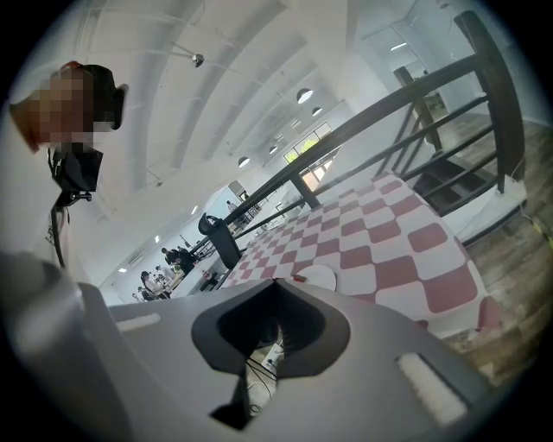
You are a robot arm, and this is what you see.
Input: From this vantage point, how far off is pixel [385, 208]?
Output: Close to 14.6 in.
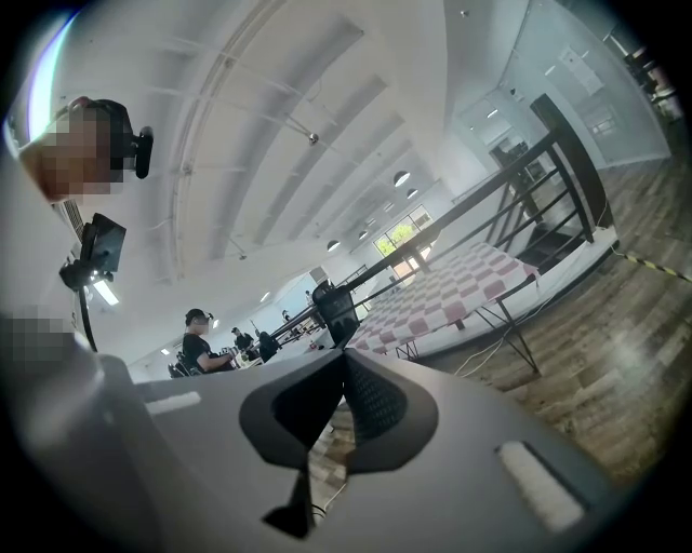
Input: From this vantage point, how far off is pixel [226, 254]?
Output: Close to 174.4 in.
